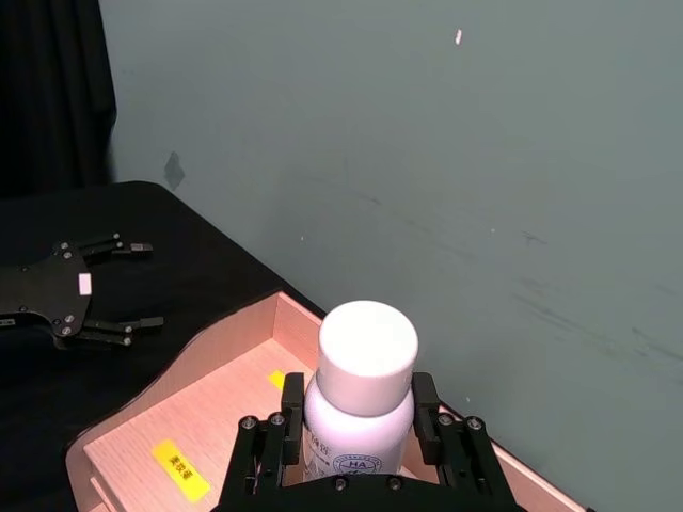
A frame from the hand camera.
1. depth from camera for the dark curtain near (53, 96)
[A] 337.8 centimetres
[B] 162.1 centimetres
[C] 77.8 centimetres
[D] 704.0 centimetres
C
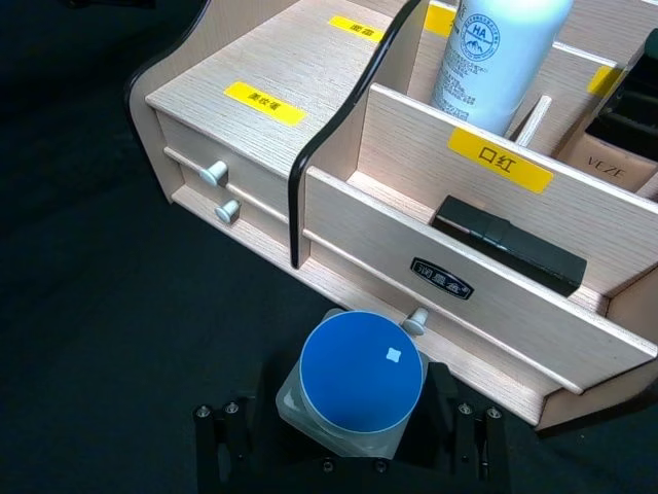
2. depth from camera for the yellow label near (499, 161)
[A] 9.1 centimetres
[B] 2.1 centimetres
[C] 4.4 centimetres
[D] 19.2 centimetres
D
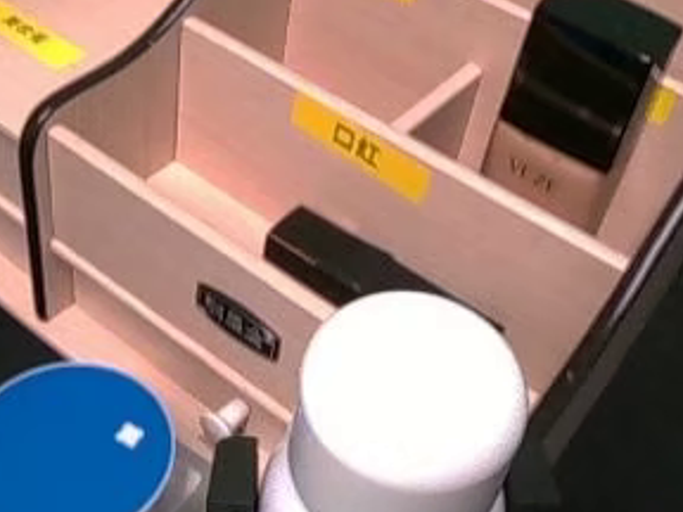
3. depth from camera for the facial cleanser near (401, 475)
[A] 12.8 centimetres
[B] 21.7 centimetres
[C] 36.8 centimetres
A
